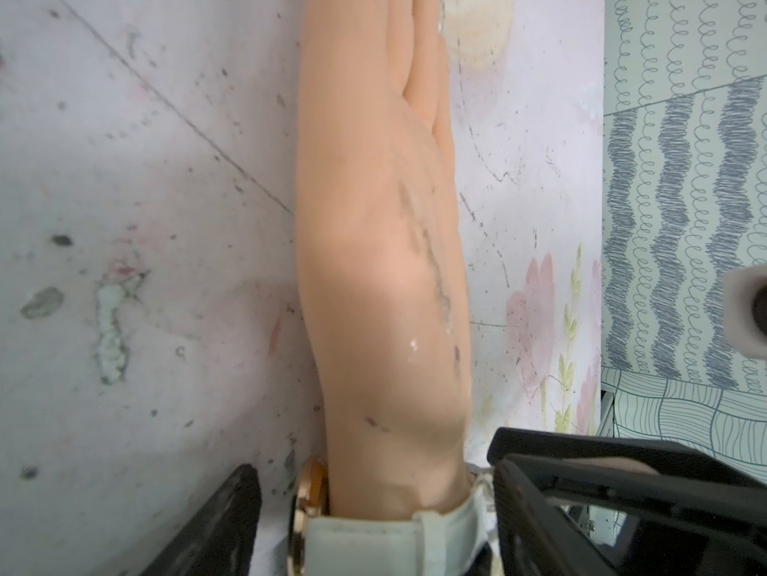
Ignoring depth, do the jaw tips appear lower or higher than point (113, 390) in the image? lower
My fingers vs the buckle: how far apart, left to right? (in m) 0.017m to the left
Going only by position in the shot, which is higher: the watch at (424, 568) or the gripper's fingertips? the gripper's fingertips
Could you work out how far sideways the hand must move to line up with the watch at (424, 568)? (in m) 0.011m to the right
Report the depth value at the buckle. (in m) 0.089m
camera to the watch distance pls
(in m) 0.076m
